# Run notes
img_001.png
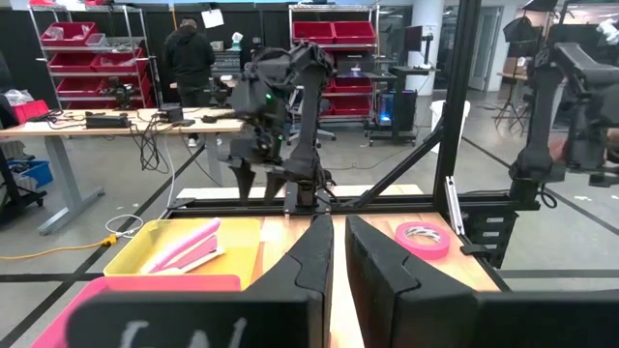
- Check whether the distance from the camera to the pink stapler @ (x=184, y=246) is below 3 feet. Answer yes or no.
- yes
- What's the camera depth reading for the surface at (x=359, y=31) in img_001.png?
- 12.1 feet
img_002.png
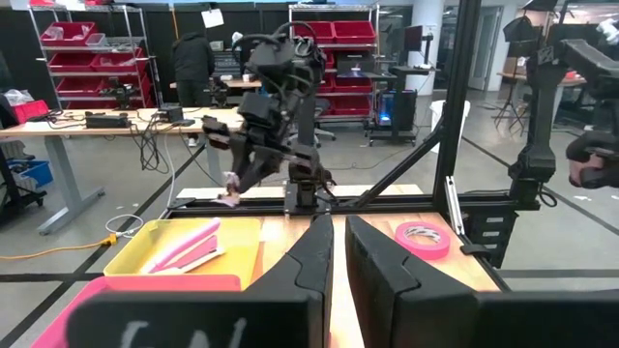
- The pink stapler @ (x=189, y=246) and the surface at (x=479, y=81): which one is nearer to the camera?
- the pink stapler @ (x=189, y=246)
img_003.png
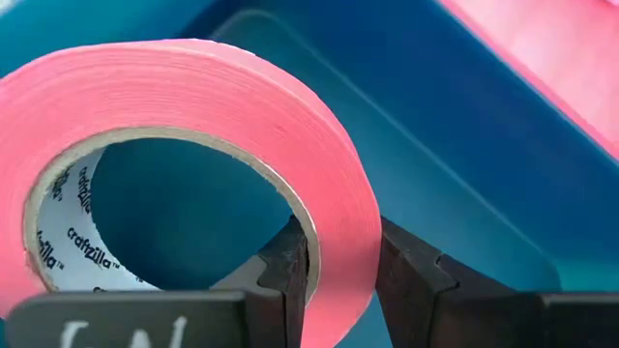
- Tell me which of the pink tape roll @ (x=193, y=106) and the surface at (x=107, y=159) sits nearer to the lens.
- the pink tape roll @ (x=193, y=106)
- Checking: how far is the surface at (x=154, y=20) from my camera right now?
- 0.4 feet
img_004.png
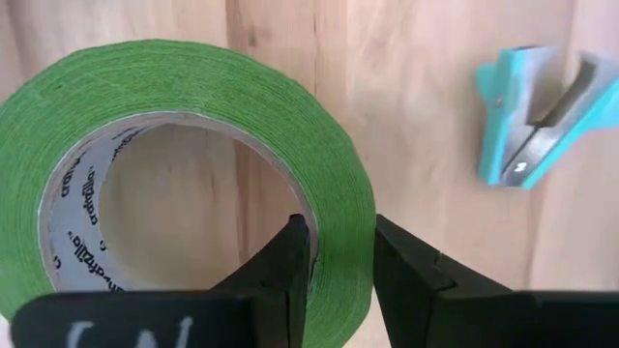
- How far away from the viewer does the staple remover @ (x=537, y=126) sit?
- 0.4 feet
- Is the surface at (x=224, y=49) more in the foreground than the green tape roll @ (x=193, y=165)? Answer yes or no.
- yes
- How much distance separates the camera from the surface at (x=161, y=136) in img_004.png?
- 0.4 feet
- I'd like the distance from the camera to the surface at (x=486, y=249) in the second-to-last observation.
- 0.5 feet
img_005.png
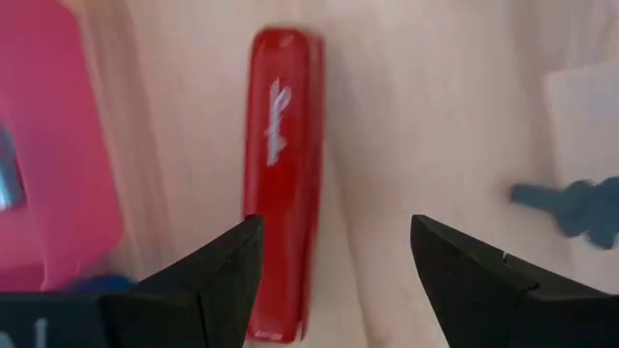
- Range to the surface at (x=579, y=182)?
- 0.6 feet
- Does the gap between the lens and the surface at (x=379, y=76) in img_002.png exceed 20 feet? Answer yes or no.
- no
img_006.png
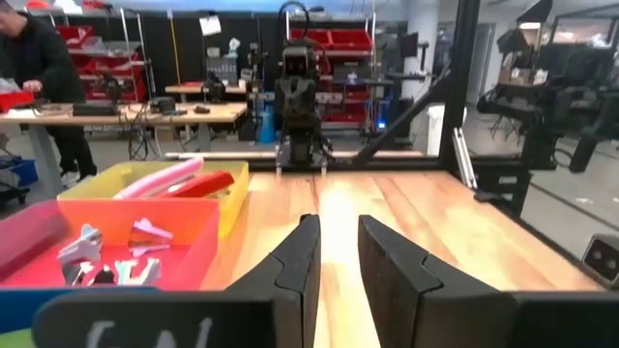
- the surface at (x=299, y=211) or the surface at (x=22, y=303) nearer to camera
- the surface at (x=22, y=303)
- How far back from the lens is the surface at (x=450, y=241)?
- 1.5 feet
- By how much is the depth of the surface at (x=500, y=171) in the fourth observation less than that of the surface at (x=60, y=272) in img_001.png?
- 5.9 feet
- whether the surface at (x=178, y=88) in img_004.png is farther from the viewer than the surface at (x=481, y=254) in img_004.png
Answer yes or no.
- no
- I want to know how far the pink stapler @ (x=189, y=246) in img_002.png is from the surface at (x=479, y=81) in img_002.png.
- 19.2 feet
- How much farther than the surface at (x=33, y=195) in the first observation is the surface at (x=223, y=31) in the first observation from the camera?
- 4.4 feet
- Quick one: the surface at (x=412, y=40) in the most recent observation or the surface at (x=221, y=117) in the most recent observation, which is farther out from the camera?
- the surface at (x=412, y=40) in the most recent observation
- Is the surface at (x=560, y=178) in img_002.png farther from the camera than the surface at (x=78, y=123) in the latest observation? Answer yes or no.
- yes
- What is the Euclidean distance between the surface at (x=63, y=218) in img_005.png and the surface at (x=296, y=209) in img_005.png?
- 0.6 feet
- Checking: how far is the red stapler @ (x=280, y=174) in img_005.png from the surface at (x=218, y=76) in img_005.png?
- 0.3 feet
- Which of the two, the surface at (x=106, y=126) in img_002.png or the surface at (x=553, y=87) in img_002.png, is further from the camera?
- the surface at (x=106, y=126) in img_002.png
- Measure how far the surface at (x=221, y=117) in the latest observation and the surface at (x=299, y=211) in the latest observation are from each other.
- 5.2 feet
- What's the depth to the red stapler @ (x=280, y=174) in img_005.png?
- 0.5 feet
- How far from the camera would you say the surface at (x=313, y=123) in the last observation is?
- 2.4 feet
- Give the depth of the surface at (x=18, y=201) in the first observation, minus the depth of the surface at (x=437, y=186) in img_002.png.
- 5.5 feet
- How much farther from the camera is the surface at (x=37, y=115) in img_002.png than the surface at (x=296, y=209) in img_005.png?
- 6.8 feet
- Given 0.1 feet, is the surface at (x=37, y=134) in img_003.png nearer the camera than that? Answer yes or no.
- no
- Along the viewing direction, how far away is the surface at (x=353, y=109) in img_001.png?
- 13.7 feet
